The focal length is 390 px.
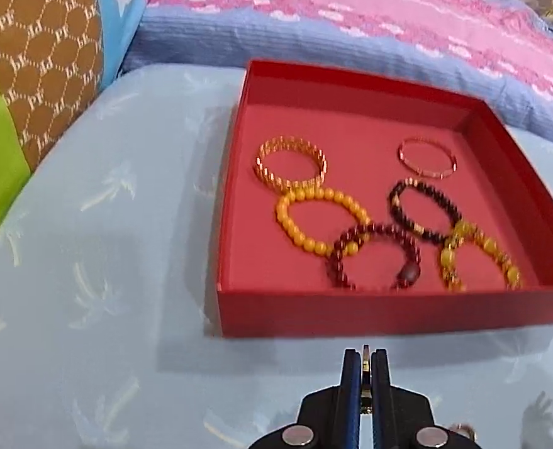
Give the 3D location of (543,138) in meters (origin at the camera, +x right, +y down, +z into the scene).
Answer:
(0.369, -0.133, 0.444)

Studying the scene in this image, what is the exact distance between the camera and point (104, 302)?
213mm

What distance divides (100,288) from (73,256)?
0.035 meters

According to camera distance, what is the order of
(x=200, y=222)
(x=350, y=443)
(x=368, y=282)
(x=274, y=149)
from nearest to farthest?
(x=350, y=443) → (x=368, y=282) → (x=200, y=222) → (x=274, y=149)

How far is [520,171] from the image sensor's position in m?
0.285

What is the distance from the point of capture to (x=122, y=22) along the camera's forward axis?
38.4 cm

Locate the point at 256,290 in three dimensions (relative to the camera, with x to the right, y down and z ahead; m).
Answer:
(-0.009, 0.029, 0.169)

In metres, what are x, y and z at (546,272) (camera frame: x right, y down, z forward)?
(0.204, 0.034, 0.242)

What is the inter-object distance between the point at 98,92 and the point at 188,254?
25.2 cm

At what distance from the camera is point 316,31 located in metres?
0.435

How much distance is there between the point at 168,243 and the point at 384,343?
0.149 meters

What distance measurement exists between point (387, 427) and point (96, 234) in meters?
0.229

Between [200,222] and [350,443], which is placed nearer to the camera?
[350,443]

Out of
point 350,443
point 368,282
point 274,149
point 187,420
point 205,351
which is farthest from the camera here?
point 274,149

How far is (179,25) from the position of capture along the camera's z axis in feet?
1.433

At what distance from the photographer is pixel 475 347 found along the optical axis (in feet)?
0.689

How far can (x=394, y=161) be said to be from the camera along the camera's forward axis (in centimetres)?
32.7

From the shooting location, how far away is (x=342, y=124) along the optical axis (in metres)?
0.356

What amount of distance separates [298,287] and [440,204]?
0.482ft

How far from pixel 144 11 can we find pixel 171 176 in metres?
0.303

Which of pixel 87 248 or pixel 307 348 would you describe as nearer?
pixel 307 348

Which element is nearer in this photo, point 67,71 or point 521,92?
point 67,71

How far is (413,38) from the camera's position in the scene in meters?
0.485
